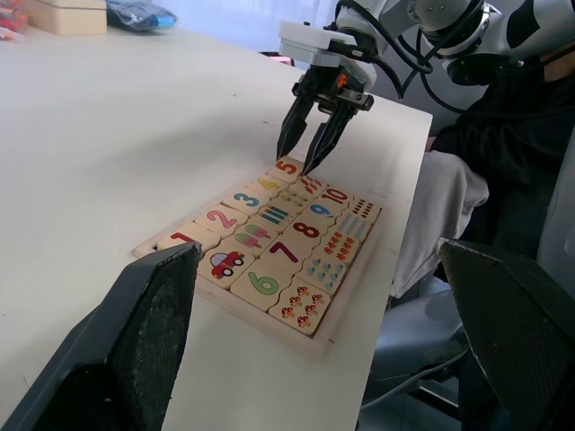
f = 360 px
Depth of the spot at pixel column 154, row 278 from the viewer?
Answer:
7.0 cm.
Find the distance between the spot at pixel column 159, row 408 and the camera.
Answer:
6.9 cm.
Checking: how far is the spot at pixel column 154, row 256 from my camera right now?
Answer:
8.0 cm.
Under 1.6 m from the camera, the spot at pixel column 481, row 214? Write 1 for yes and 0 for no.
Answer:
1
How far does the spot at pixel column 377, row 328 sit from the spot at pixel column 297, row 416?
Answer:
8.2 cm.
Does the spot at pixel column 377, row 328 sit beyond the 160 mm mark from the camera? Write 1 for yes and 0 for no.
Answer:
1
